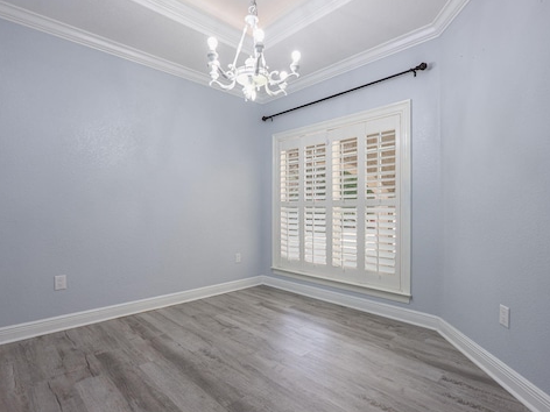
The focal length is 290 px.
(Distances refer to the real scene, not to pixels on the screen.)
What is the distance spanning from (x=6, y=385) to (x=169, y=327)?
104cm

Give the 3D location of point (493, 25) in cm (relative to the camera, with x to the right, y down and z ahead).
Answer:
(141, -116, 175)

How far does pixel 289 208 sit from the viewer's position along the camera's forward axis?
3707 millimetres

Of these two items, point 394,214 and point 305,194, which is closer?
point 394,214

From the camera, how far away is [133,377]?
1.88 metres

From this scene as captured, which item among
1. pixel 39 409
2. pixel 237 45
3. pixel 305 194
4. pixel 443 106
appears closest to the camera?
pixel 39 409

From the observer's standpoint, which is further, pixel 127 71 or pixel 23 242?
pixel 127 71

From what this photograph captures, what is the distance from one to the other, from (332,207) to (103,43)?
9.03 feet

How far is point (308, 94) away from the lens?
11.7 feet

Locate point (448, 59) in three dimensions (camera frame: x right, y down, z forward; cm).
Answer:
(143, -120, 227)

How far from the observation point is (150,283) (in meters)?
3.13

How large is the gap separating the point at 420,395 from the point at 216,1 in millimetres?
3310

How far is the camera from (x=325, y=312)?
2910mm

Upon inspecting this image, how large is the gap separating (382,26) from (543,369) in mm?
2668

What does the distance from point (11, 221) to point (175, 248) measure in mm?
1353

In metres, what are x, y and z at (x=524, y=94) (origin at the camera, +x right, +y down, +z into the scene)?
(1.39, -0.62, 1.50)

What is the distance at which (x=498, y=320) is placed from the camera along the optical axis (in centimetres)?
168

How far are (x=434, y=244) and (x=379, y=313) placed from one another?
2.91 ft

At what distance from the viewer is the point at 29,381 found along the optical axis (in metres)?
1.89

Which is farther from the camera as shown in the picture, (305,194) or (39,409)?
(305,194)

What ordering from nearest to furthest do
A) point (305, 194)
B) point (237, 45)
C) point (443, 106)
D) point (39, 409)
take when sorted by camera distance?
1. point (39, 409)
2. point (443, 106)
3. point (237, 45)
4. point (305, 194)

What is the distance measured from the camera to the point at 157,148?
3.19m

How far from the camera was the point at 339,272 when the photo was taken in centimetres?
314
